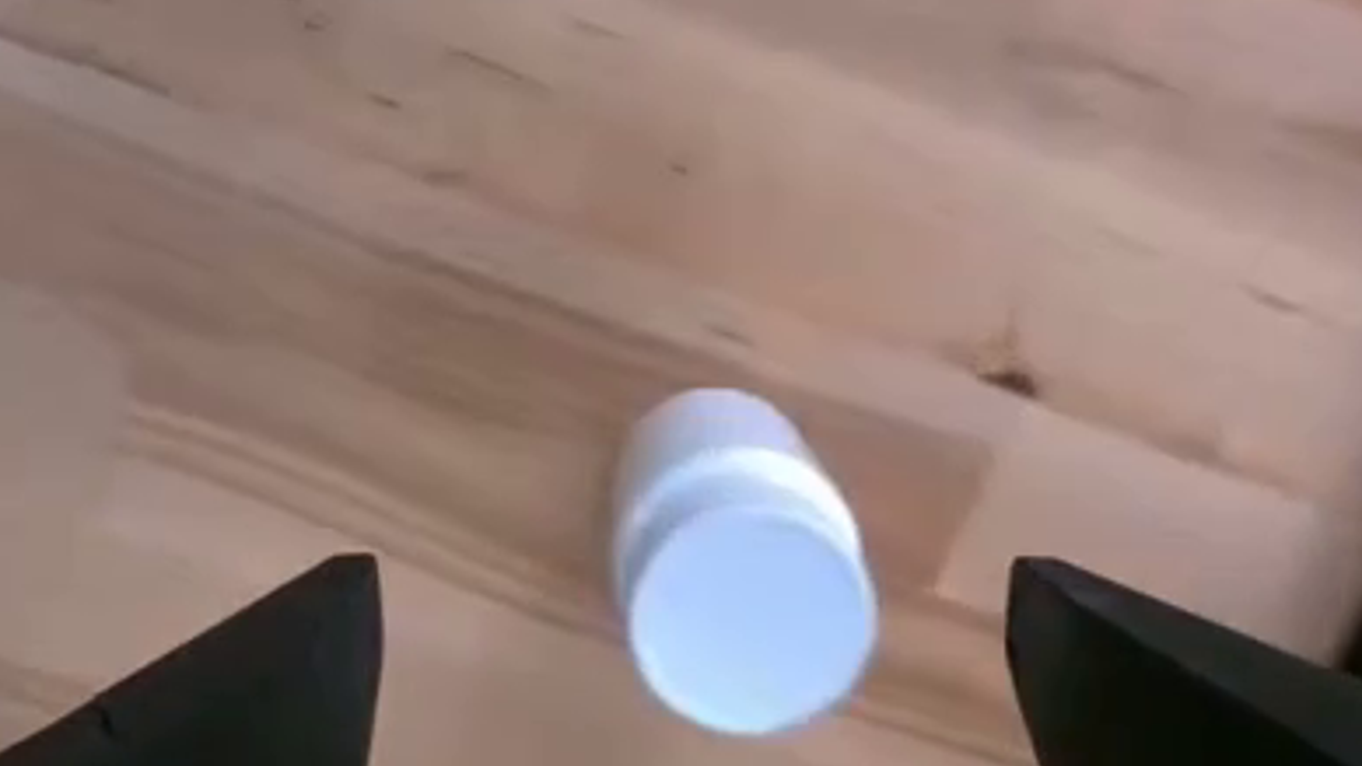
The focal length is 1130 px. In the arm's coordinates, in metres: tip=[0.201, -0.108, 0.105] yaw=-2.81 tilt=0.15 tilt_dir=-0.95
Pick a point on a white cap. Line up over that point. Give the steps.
White cap: pixel (744, 582)
Where the gripper would land: (696, 442)
Gap right in the image ≈ 0.006 m
Gap up in the image ≈ -0.014 m
Image right, in the arm's axes = (cos(yaw), sin(yaw)) = (cos(-2.81), sin(-2.81)) = (-0.946, -0.326)
Image up, in the arm's axes = (-sin(yaw), cos(yaw)) = (0.326, -0.946)
Move = gap right × image right + gap up × image up = 0.006 × (-0.946, -0.326) + (-0.014) × (0.326, -0.946) = (-0.010, 0.011) m
Goal = tip + move = (0.201, -0.108) + (-0.010, 0.011) = (0.191, -0.097) m
Distance to move = √((-0.010)² + 0.011²) = 0.015 m
Lined up before the move (within 0.02 m)? 0.015 < 0.02, so yes
